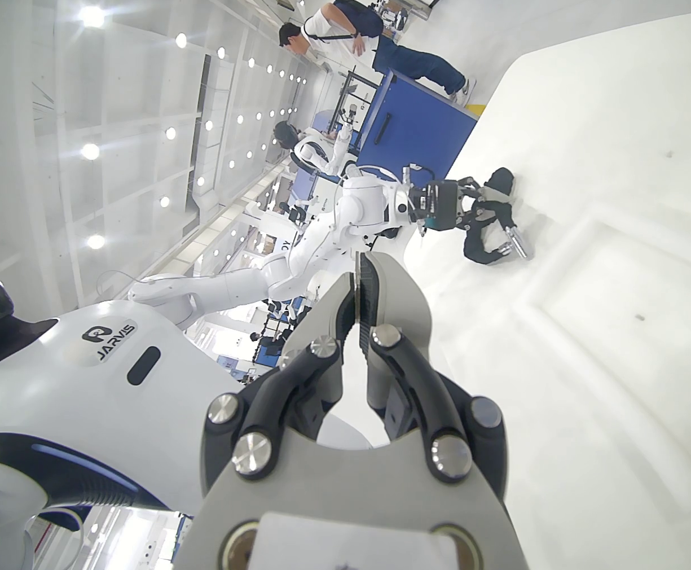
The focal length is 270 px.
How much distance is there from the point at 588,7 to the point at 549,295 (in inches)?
71.32

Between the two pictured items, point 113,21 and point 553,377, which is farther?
point 113,21

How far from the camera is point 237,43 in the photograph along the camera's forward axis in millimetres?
4386

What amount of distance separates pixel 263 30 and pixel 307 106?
5.031 feet

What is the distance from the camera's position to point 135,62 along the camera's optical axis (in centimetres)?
292.1

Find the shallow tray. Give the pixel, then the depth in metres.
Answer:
[599, 325], 0.284 metres

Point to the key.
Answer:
(358,305)

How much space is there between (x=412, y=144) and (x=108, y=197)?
4.201 meters

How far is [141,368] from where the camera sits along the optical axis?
0.383 meters

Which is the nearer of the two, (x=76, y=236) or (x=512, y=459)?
(x=512, y=459)

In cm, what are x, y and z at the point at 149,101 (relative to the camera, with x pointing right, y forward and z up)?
(-267.0, 335.6, 249.9)

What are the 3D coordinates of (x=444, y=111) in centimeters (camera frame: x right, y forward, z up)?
(42.6, 111.9, 74.2)

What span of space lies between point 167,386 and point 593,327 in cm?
55.9

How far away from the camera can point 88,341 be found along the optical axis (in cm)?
35.3

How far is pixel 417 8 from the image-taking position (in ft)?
13.318

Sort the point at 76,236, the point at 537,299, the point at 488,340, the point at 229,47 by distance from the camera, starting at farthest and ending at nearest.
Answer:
1. the point at 229,47
2. the point at 76,236
3. the point at 488,340
4. the point at 537,299

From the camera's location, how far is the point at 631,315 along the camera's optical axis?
25.8cm

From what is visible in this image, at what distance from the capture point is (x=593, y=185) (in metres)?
0.336

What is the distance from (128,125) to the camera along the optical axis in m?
3.232
